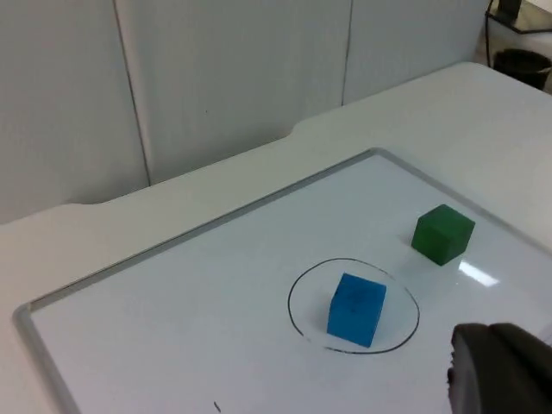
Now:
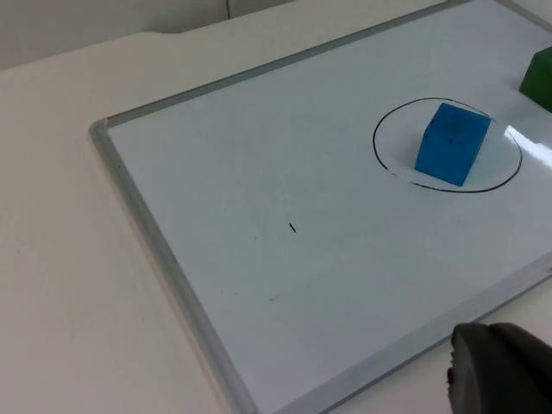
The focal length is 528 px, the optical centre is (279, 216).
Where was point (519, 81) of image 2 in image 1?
[410, 237]
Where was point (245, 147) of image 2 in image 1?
[169, 322]
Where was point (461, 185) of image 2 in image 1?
[368, 346]
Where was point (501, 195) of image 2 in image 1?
[404, 353]
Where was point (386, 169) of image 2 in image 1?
[302, 335]
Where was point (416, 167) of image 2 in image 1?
[328, 331]
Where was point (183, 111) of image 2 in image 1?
[107, 287]
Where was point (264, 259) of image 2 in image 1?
out of view
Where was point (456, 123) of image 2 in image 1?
[357, 293]
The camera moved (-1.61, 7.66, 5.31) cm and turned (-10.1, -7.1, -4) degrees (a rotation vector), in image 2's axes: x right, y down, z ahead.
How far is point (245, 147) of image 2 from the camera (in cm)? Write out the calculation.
Match in image 1: (169, 322)
Lens distortion: small
Corrected for the turn = (169, 322) rotated by (10.1, 7.1, 4) degrees = (234, 221)
Parallax in y = 221 − 147 = 74 px
Pixels from centre = 221 − 216 = 5 px
Depth = (focal length × move down − pixels from centre × move ahead) ÷ parallax = (528 × 7.66 − 5 × 5.31) ÷ 74 = (4044.48 − 26.55) ÷ 74 = 4017.93 ÷ 74 = 54.3 cm
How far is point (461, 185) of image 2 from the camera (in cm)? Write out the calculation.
Match in image 1: (368, 346)
Lens distortion: small
Corrected for the turn = (368, 346) rotated by (10.1, 7.1, 4) degrees = (427, 261)
Parallax in y = 261 − 185 = 76 px
Pixels from centre = 261 − 216 = 45 px
Depth = (focal length × move down − pixels from centre × move ahead) ÷ parallax = (528 × 7.66 − 45 × 5.31) ÷ 76 = (4044.48 − 238.95) ÷ 76 = 3805.53 ÷ 76 = 50.1 cm
